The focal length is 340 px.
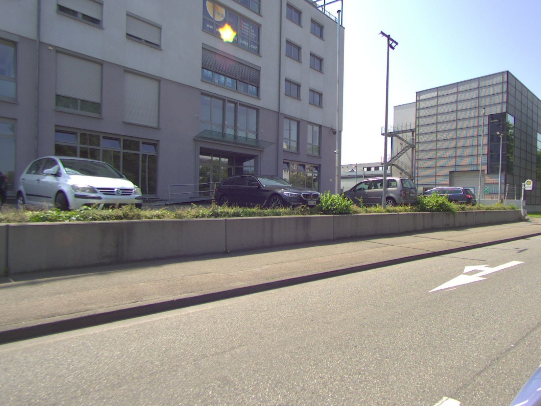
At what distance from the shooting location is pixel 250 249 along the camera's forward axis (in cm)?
884

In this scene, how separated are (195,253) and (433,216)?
40.1 ft

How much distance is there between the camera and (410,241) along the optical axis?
37.6ft

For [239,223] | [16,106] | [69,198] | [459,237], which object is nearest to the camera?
[69,198]

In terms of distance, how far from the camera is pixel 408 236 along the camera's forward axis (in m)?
12.7

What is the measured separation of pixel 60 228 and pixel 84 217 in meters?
0.65

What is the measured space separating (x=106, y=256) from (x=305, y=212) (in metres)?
6.03

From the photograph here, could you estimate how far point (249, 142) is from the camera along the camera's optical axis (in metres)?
23.5

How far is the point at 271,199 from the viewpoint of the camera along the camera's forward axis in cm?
1139

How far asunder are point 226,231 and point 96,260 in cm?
293

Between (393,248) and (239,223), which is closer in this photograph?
(239,223)

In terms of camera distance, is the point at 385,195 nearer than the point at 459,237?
No

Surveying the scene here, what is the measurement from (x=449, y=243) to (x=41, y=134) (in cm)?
1709

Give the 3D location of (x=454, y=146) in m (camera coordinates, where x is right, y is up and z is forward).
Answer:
(22.92, 6.73, 40.86)

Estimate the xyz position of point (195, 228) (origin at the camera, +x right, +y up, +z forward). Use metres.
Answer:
(-1.72, -0.56, 7.86)

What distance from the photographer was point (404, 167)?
5037cm

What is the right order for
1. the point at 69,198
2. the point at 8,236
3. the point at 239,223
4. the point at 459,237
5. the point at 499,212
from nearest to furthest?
the point at 8,236
the point at 69,198
the point at 239,223
the point at 459,237
the point at 499,212

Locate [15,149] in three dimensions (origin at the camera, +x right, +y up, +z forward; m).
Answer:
(-10.75, 2.19, 14.53)

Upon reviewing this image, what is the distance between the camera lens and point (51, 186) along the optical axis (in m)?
7.91

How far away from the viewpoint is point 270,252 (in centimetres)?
858

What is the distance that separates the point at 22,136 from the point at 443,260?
16.7 m

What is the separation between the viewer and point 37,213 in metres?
6.41

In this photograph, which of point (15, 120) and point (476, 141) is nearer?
point (15, 120)
